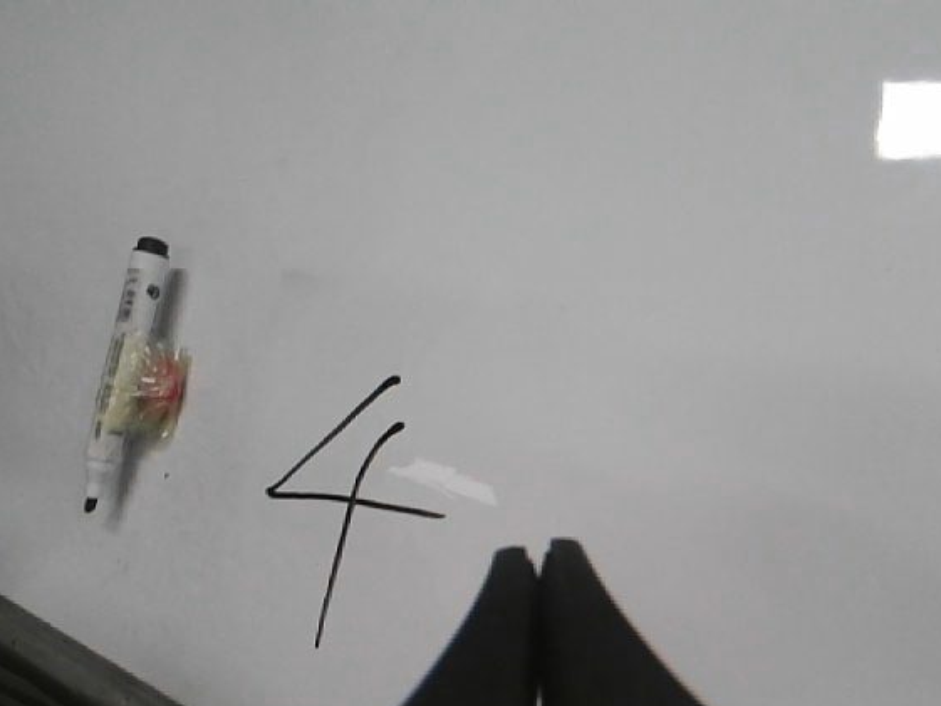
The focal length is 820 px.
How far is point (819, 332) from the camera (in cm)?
26.4
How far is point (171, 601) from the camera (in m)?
0.377
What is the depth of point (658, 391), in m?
0.286
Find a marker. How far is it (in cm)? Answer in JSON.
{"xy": [148, 269], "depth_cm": 38.8}
